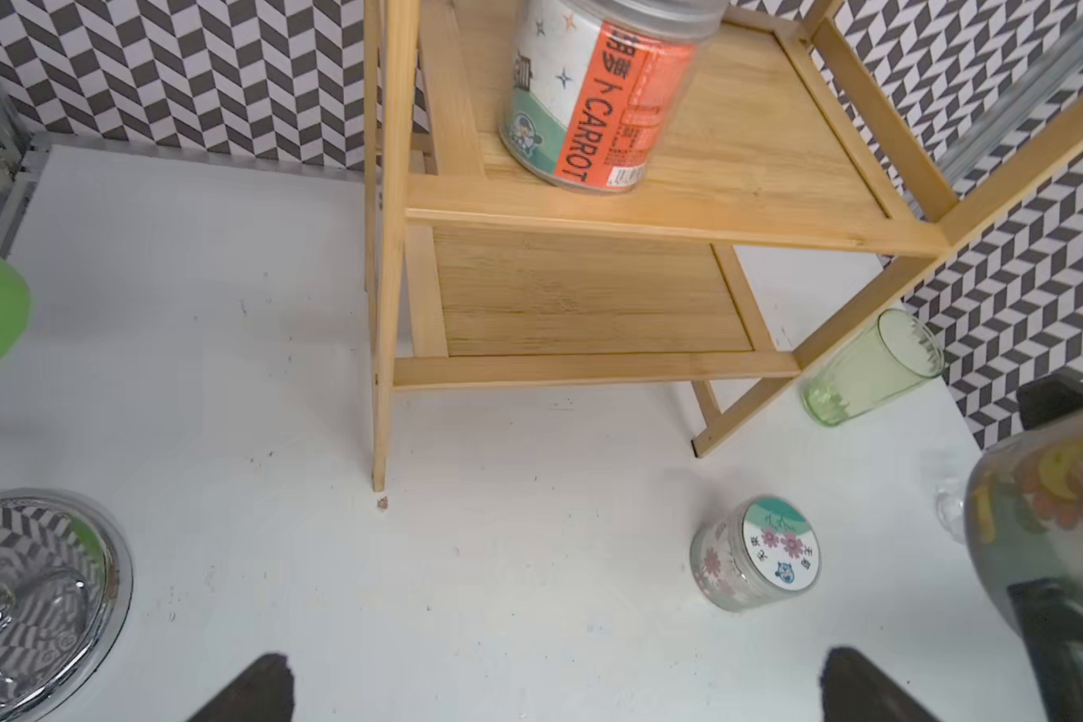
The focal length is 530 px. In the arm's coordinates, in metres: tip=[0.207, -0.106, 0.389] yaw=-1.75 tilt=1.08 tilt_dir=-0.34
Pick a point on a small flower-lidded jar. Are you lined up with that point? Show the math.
Small flower-lidded jar: pixel (756, 554)
Going straight down, the gripper lands at: (391, 720)
Error right in the image ≈ 0.275 m
Error up in the image ≈ 0.110 m
Image right, in the arm's axes = (cos(yaw), sin(yaw)) = (cos(-1.75), sin(-1.75)) = (-0.178, -0.984)
Image up, in the arm's axes = (-sin(yaw), cos(yaw)) = (0.984, -0.178)
Move = error right × image right + error up × image up = 0.275 × (-0.178, -0.984) + 0.110 × (0.984, -0.178) = (0.059, -0.290) m
New position = tip + move = (0.207, -0.106) + (0.059, -0.290) = (0.266, -0.396) m
Length of the move = √(0.059² + (-0.290)²) = 0.296 m
Lined up (within 0.02 m)? 0.296 ≥ 0.02, so no
